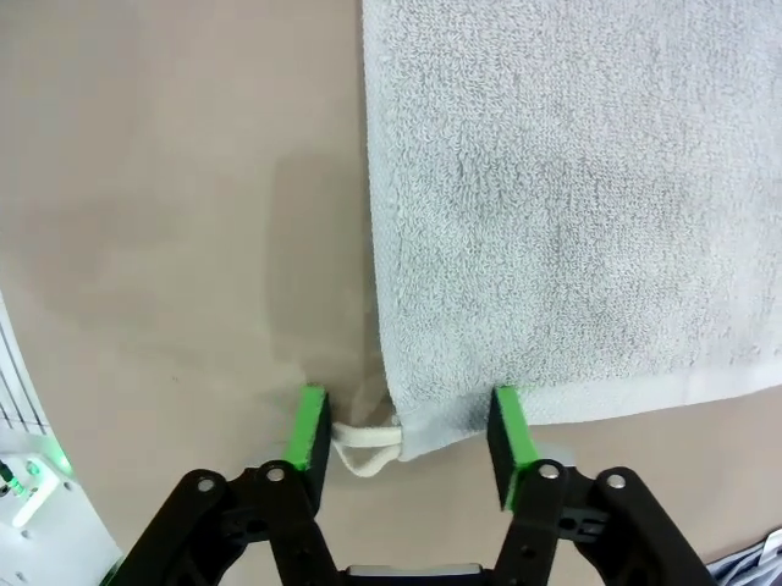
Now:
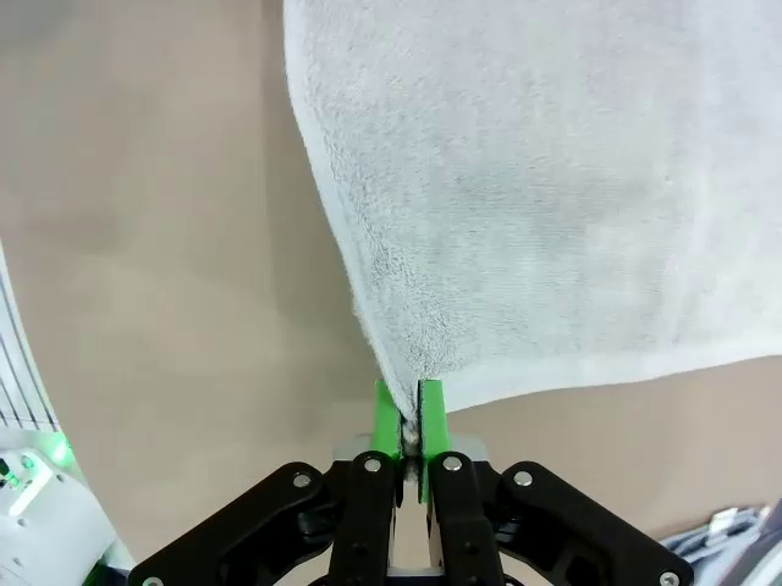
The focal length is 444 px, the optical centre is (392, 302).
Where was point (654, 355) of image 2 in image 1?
[755, 369]
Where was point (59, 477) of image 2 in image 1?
[66, 486]
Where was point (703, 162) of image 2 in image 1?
out of view
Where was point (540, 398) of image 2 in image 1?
[643, 419]
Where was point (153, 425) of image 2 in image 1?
[175, 451]
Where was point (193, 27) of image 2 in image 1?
out of view
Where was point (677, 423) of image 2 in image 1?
[762, 440]
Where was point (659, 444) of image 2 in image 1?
[742, 464]
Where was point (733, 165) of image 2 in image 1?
out of view
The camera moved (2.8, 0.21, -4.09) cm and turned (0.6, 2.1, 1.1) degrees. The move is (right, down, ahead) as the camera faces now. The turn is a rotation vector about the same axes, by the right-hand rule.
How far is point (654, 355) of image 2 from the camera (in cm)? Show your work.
Match in image 1: (755, 369)
Lens distortion: too large to triangulate
Estimated depth ≈ 20.2 cm
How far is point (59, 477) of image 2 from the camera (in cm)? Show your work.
Match in image 1: (66, 486)
Lens distortion: too large to triangulate
Estimated depth ≈ 35.7 cm
